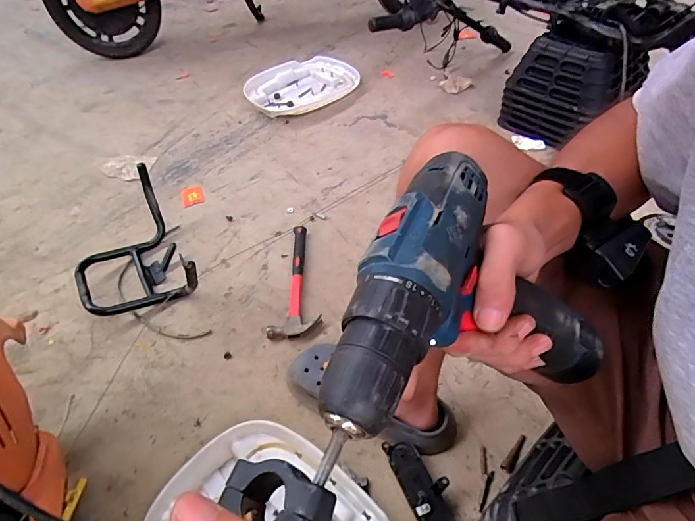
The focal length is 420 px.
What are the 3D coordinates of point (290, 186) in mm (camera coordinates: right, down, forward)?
(-141, -184, 1038)

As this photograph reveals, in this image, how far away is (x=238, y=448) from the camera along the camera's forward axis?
0.621 metres

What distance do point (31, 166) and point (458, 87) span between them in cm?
123.4

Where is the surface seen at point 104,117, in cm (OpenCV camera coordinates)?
(-74.4, -43.8, 128.1)

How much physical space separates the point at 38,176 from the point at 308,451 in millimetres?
1041

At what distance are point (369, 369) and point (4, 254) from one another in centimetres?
108.2

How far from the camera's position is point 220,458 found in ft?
2.038

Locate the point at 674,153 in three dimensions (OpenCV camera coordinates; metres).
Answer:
(0.244, -0.080, 0.312)

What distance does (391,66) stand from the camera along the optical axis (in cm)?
140.7

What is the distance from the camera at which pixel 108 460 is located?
0.649 metres

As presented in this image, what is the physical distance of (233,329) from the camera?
79.0 centimetres

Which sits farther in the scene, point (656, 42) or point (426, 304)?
point (656, 42)

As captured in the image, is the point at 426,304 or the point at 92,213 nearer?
the point at 426,304

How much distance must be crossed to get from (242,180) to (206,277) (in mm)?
312

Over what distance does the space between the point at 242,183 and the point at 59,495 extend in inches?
29.19

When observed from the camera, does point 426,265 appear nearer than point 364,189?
Yes

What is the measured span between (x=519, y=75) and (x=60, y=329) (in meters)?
1.185

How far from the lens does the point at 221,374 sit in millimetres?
730

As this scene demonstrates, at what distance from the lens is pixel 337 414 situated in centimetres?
18.2

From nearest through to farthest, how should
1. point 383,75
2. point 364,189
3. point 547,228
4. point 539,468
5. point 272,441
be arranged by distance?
point 547,228
point 539,468
point 272,441
point 364,189
point 383,75

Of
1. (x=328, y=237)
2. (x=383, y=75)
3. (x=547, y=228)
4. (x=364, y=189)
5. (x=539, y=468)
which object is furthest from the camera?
(x=383, y=75)

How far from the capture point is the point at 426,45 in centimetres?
144.8

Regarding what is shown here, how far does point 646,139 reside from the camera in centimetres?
32.8
